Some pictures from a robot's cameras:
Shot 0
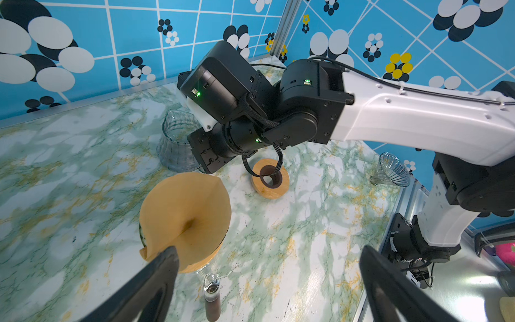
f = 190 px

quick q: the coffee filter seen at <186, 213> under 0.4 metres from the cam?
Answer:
yep
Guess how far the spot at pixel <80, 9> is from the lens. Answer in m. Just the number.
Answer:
0.351
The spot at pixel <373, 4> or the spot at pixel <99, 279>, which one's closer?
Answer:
spot at pixel <99, 279>
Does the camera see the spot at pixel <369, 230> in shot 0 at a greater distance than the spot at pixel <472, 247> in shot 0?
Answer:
nope
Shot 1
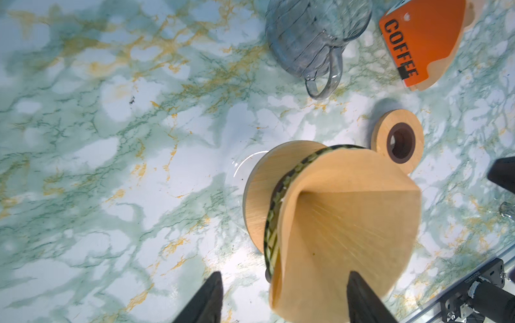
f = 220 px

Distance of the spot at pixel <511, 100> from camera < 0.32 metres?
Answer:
nope
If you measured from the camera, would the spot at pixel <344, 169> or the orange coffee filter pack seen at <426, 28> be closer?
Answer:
spot at pixel <344, 169>
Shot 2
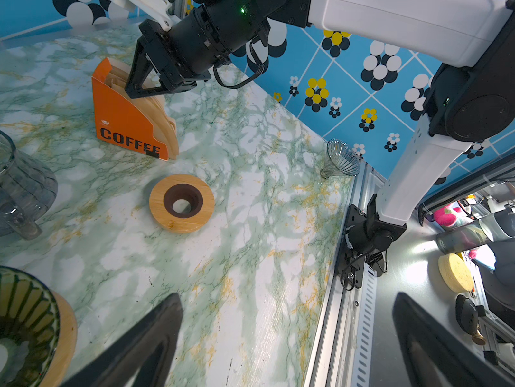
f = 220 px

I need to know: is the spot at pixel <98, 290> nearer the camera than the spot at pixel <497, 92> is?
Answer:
nope
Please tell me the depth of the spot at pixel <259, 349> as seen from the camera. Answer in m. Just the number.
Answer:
0.353
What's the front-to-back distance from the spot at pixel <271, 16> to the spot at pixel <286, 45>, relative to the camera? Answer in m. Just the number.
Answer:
0.372
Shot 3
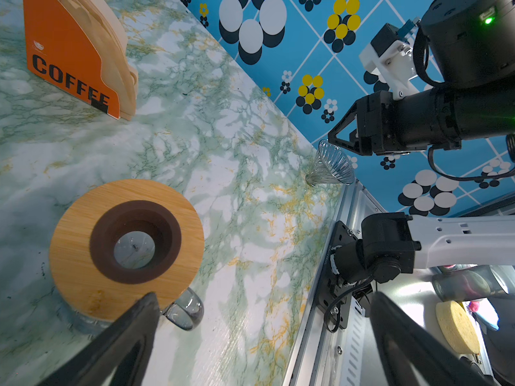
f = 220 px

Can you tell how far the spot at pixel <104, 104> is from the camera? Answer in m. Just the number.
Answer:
0.300
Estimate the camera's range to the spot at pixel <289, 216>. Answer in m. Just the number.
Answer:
0.426
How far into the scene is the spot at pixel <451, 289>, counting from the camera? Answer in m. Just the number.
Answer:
0.579
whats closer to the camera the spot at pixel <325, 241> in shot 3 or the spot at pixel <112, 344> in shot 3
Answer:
spot at pixel <112, 344> in shot 3
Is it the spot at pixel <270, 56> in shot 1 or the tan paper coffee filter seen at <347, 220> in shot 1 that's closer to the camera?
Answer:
tan paper coffee filter seen at <347, 220> in shot 1
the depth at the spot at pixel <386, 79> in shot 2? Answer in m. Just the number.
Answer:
0.531
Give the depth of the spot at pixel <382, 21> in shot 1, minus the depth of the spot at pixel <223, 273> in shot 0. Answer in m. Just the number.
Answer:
-0.063
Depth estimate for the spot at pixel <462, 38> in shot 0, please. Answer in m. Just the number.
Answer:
0.441
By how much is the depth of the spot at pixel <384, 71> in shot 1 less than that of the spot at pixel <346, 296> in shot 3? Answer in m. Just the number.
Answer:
0.069
